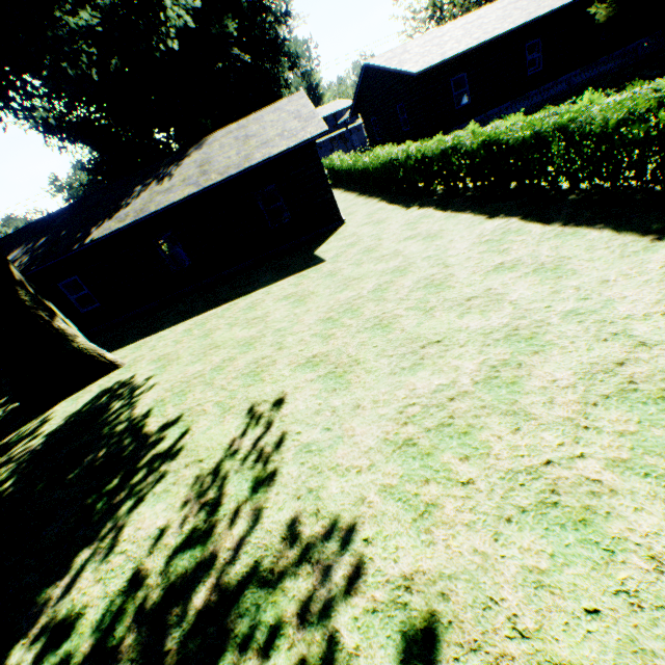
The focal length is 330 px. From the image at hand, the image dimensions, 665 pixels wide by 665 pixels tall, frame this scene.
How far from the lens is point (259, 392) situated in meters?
5.93

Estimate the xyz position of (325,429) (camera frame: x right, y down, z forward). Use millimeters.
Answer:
(-91, 1310, 4484)

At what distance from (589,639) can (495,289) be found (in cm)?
469

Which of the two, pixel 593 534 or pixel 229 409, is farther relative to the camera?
pixel 229 409

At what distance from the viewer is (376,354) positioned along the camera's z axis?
216 inches

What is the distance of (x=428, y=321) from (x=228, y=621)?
4.67 meters

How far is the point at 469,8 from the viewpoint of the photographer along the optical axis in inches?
2375

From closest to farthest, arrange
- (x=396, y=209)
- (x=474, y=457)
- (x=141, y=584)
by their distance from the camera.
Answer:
(x=474, y=457) → (x=141, y=584) → (x=396, y=209)

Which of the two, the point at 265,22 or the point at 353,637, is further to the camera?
the point at 265,22

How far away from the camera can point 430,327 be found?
552 cm

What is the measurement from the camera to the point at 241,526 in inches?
147

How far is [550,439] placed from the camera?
3.19 metres

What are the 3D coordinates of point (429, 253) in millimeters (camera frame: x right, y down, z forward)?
(2408, -1970, 8242)

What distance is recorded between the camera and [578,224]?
6.49 metres

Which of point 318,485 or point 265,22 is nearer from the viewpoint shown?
point 318,485

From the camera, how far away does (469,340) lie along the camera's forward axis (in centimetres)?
488

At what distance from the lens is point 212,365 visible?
25.2 ft

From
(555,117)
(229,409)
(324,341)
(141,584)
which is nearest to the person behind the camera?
(141,584)

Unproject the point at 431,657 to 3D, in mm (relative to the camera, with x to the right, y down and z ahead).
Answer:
(674, 2207, 2260)

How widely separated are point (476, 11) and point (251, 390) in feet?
99.2

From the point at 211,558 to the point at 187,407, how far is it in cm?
344

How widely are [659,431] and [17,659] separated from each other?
21.7ft

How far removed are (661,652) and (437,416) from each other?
2.29 m
